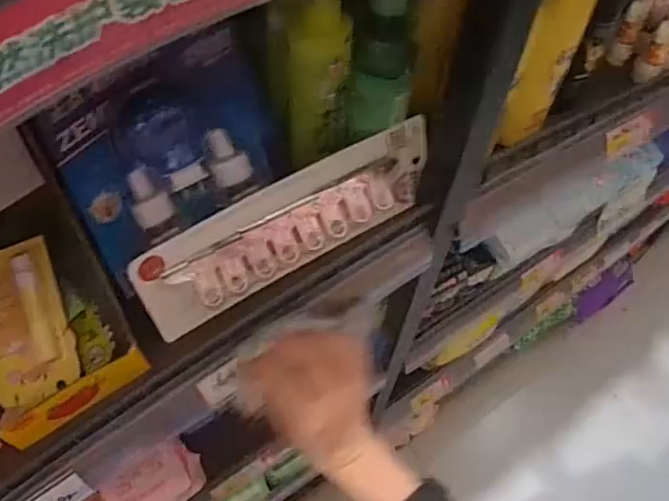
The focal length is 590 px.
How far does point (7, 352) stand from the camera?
1.222ft

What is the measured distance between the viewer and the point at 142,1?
0.516 feet

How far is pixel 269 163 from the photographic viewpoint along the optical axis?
44.3cm

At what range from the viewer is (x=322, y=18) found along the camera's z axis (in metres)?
0.343

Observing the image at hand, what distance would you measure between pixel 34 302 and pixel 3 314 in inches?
1.14

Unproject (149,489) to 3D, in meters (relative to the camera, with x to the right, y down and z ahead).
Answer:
(-0.201, 0.250, 0.569)

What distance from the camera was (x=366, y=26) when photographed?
37.1 centimetres

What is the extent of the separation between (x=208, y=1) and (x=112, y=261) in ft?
0.915

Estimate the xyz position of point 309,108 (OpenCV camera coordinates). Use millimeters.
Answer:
(-17, -100, 404)

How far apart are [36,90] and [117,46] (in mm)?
27

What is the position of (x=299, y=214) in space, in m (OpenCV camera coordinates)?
(-0.025, -0.026, 0.422)

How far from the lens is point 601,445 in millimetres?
1457

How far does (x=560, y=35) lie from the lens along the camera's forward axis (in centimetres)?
42.1

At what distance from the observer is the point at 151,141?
1.254ft

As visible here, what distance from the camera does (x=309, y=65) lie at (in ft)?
1.231
